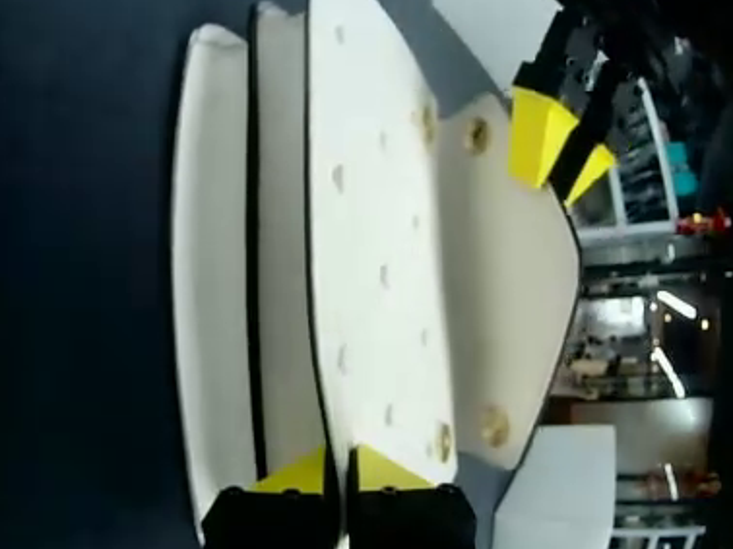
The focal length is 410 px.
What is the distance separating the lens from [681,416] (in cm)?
301.6

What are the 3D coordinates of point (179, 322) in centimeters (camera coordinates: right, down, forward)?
(-5.9, 1.5, 12.0)

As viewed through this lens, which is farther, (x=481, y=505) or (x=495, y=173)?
(x=481, y=505)

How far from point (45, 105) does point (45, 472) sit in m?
0.10

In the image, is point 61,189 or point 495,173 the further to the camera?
point 495,173

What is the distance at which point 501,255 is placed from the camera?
0.617ft

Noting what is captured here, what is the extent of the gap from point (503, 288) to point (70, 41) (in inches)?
7.90

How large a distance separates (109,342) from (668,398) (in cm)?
444.5

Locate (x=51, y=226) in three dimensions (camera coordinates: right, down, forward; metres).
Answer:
(-0.085, -0.014, 0.088)

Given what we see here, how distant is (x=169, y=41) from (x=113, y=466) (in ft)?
0.48

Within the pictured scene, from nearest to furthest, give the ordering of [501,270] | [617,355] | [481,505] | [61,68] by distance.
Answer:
[61,68], [501,270], [481,505], [617,355]

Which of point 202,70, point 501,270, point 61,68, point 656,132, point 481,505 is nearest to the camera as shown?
point 61,68

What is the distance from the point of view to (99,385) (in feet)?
0.31

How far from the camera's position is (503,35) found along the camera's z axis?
0.46m

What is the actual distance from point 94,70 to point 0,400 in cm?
10.2

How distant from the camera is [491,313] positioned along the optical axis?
19.0 cm

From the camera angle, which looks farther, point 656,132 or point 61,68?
point 656,132

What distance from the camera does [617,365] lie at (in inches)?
139.41

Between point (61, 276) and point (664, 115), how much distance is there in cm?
286.6

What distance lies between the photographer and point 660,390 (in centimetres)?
319.1

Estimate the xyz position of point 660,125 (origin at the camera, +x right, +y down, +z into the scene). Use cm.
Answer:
(182.9, -94.0, 195.3)

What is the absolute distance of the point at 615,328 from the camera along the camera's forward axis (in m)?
3.57

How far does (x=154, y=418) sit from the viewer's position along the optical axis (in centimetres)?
10.9
